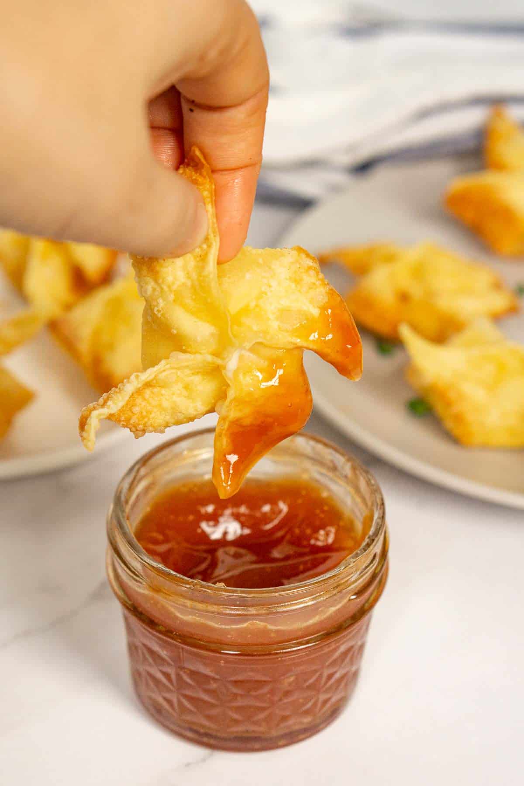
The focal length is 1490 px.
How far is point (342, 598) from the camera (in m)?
0.366
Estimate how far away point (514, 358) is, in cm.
49.4
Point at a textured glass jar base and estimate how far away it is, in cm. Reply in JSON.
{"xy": [243, 687], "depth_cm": 36.7}
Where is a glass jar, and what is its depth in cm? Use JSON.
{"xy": [246, 630], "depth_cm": 35.7}
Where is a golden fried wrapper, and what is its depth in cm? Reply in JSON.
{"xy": [229, 344], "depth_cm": 33.8}
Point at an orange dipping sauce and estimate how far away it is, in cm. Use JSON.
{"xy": [249, 532], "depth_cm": 39.4}
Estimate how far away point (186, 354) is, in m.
0.335
